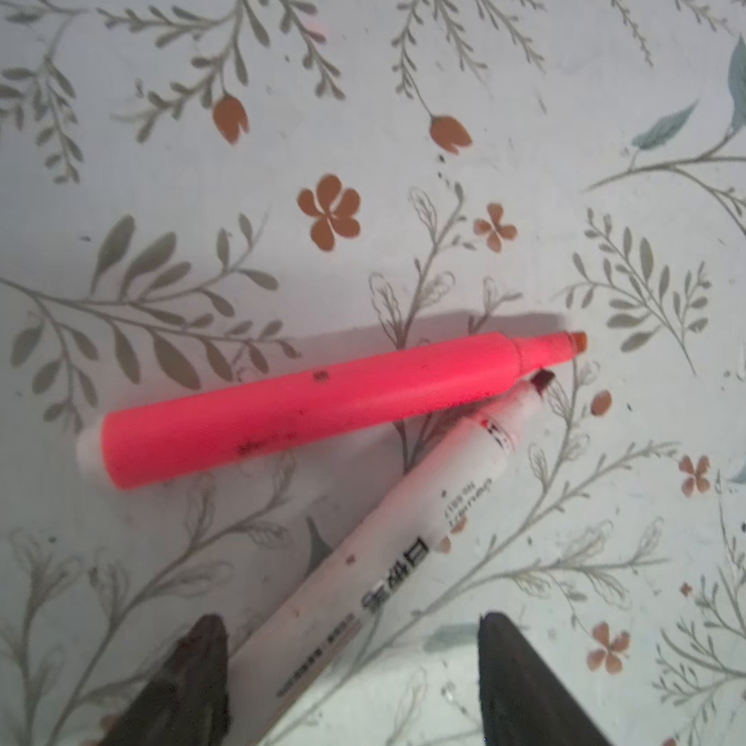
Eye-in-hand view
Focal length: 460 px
To point the jaws dead-on at the pink pen @ <159, 441>, how much should they move horizontally and vertically in the gripper frame? Give it in cm. Use signs: + is left and up. Answer: [3.9, 3.4]
I'm trying to aim at the white marker @ <288, 651> — tell me the sideways and up/down shift. Give it in cm. Positive means left and up. Answer: [1.3, -0.1]
How far is the pink pen @ <159, 441> in front of your fingers, counting only the gripper's forward direction? Give it in cm. Answer: 1.8
